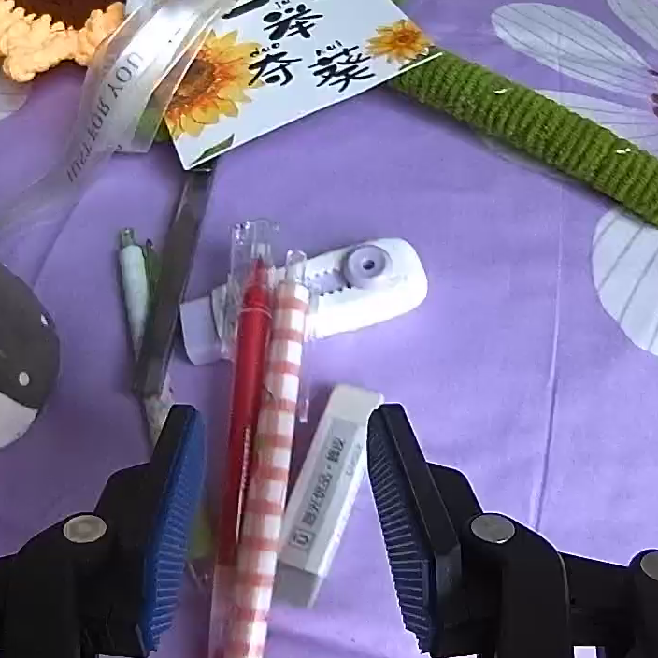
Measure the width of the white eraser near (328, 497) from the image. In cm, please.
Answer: roughly 1.7 centimeters
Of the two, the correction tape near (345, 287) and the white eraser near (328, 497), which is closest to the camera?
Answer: the white eraser
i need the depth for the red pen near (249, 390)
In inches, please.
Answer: roughly 6.3 inches
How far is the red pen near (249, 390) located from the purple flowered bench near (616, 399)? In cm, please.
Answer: roughly 11.4 centimeters
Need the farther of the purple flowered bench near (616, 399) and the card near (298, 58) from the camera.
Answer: the card
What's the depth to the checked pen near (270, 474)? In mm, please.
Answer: roughly 145 millimeters
